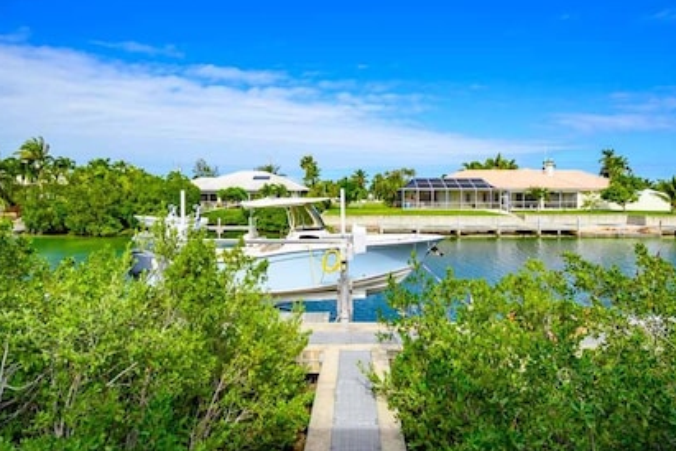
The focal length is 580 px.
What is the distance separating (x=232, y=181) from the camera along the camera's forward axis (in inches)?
1996

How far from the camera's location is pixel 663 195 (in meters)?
57.9

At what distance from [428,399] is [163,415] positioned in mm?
2875

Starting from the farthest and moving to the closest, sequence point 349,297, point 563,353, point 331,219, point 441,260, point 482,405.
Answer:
point 331,219
point 441,260
point 349,297
point 482,405
point 563,353

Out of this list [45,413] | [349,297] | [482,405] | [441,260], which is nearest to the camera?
[45,413]

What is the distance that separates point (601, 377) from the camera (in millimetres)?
4050

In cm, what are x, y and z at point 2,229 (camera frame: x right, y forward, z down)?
(-314, 555, 3)

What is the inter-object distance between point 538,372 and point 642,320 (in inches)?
107

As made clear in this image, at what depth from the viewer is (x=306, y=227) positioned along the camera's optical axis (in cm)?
1900

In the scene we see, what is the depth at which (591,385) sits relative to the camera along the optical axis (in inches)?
158

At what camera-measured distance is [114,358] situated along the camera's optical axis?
4.85 meters

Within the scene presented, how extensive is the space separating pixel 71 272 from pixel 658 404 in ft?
17.0

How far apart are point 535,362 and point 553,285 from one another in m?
3.46

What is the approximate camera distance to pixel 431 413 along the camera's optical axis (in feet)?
19.1

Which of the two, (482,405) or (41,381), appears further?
(482,405)

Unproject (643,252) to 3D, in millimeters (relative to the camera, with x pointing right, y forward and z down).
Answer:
(3889, 7205, 344)

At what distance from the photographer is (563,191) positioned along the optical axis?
186 ft

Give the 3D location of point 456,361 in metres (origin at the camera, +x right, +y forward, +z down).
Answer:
(1.13, 5.50, 1.28)

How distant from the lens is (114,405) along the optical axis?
3787mm

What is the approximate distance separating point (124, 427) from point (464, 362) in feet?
9.98

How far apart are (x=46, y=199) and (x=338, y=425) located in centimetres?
4304

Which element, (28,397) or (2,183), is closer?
(28,397)

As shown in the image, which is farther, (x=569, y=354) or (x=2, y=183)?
(x=2, y=183)
